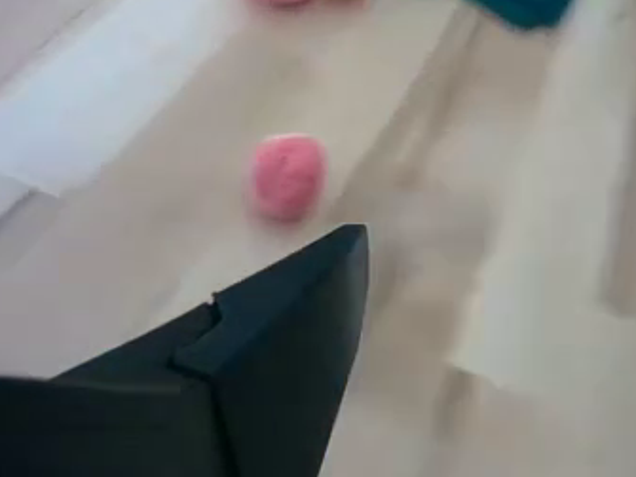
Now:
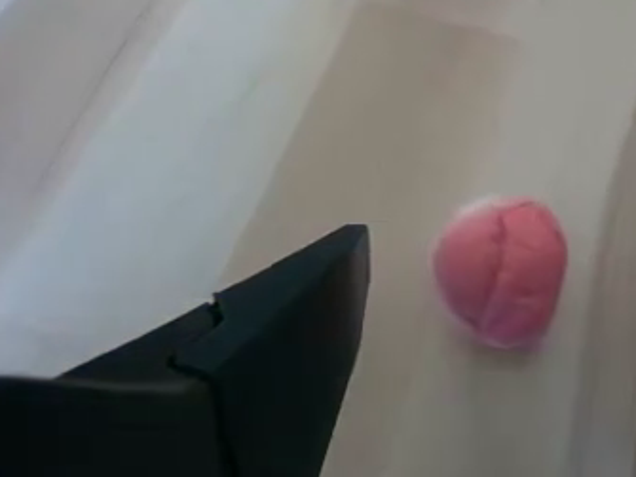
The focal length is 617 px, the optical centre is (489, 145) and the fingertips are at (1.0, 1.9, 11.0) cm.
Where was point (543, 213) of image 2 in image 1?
[315, 146]
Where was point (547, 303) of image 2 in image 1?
[307, 188]
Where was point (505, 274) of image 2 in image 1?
[286, 169]
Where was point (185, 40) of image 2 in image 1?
[116, 25]
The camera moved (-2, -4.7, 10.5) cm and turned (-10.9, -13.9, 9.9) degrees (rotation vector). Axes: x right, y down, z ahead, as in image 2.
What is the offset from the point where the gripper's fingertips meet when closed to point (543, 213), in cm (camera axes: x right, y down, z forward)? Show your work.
Match in image 1: (315, 146)
Lens distortion: small
Corrected for the turn = (315, 146) rotated by (10.9, 13.9, -9.9) degrees = (460, 46)
Parallax in y = 46 - 213 = -167 px
Pixels from centre = 46 - 145 = -99 px
Depth = (focal length * move down - pixels from centre * move ahead) / parallax = (617 * (-4.7) - (-99) * 10.5) / (-167) = (-2899.9 - (-1039.5)) / (-167) = -1860.4 / (-167) = 11.1 cm
Right of the camera = (x - centre x) * depth / focal length = (543 - 489) * 11.1 / 617 = 1.0 cm
Down from the camera = (y - centre y) * depth / focal length = (213 - 145) * 11.1 / 617 = 1.2 cm
From the fingertips = (right, down, depth) - fingertips = (1.0, 1.2, 11.1) - (1.0, 1.9, 11.0) = (0.0, -0.7, 0.1) cm
Between the fingers? yes
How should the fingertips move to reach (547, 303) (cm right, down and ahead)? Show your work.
Match in image 1: (307, 188)
Lens distortion: small
Corrected for the turn = (307, 188) rotated by (10.9, 13.9, -9.9) degrees = (461, 88)
Parallax in y = 88 - 303 = -215 px
Pixels from centre = 88 - 145 = -57 px
Depth = (focal length * move down - pixels from centre * move ahead) / parallax = (617 * (-4.7) - (-57) * 10.5) / (-215) = (-2899.9 - (-598.5)) / (-215) = -2301.4 / (-215) = 10.7 cm
Right of the camera = (x - centre x) * depth / focal length = (547 - 489) * 10.7 / 617 = 1.0 cm
Down from the camera = (y - centre y) * depth / focal length = (303 - 145) * 10.7 / 617 = 2.7 cm
From the fingertips = (right, down, depth) - fingertips = (1.0, 2.7, 10.7) - (1.0, 1.9, 11.0) = (0.0, 0.8, -0.3) cm
Between the fingers? yes
